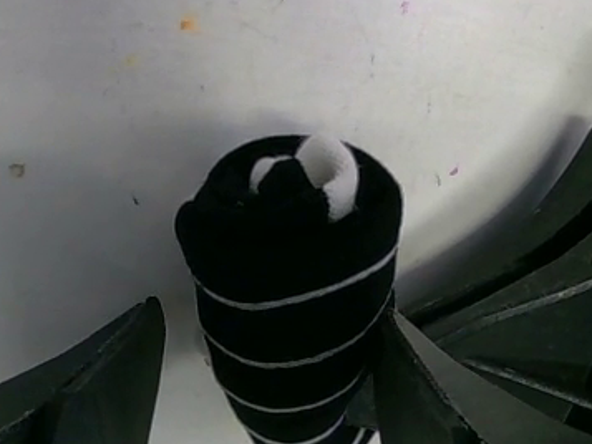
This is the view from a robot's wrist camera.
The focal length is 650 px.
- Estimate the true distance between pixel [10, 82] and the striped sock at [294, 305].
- 0.065 metres.
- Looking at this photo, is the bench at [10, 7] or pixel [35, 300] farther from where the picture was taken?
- Pixel [35, 300].
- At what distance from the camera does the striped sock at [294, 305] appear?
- 0.122 metres.
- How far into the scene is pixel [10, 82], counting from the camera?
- 0.115 metres.
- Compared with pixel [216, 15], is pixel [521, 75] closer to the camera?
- No.
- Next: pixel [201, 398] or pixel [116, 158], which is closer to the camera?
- Pixel [116, 158].
